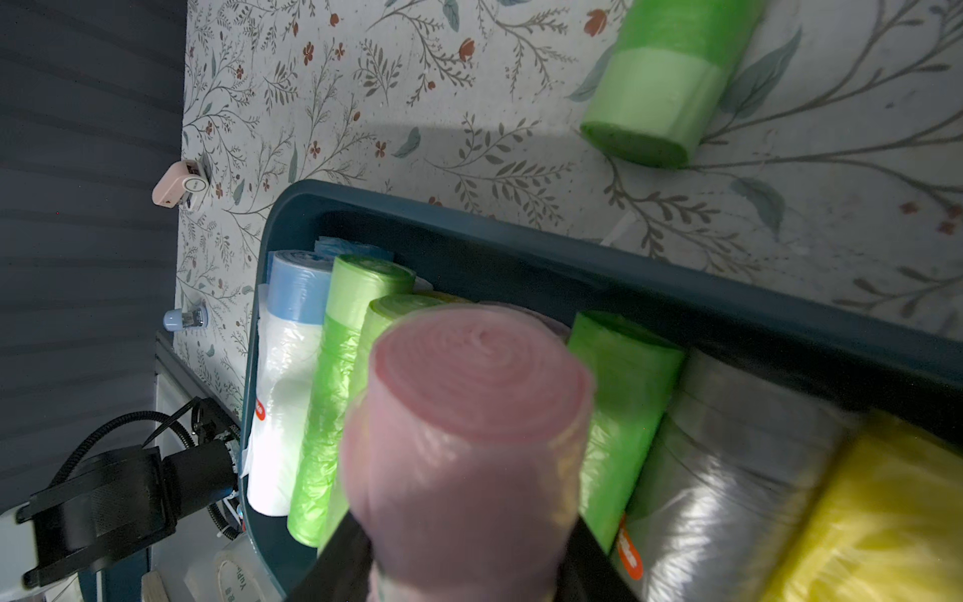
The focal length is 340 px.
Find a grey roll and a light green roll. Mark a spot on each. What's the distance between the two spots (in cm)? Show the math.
Grey roll: pixel (750, 437), depth ≈ 10.6 cm
Light green roll: pixel (683, 40), depth ≈ 11.5 cm
Offset across the image ≈ 12.3 cm
Depth offset = 11.5 - 10.6 = 0.9 cm
Total distance = sqrt(offset across the image^2 + depth offset^2) = sqrt(12.3^2 + 0.9^2) = 12.3 cm
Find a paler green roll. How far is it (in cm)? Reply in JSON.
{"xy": [633, 362], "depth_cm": 12.4}
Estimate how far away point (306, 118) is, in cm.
30.0
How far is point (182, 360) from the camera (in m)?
0.509
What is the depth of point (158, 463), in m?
0.340
